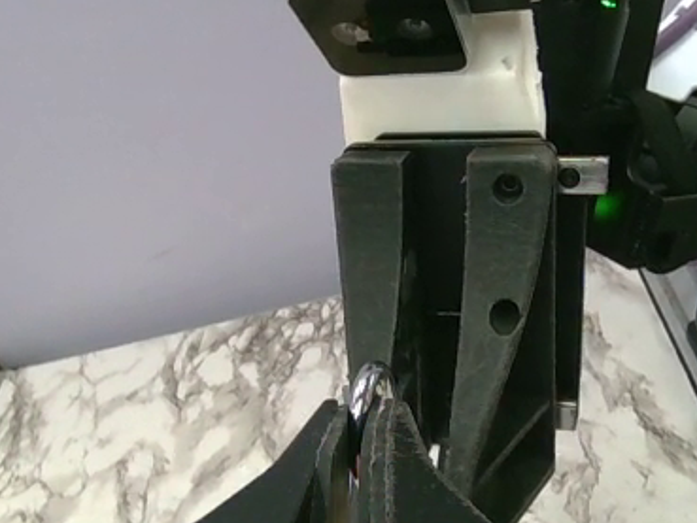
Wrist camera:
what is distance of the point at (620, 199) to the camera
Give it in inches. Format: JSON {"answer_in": 11.7}
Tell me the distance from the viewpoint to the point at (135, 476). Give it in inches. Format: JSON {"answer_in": 26.9}
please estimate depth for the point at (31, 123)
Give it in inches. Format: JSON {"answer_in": 29.1}
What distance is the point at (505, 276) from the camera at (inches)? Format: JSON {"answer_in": 7.4}
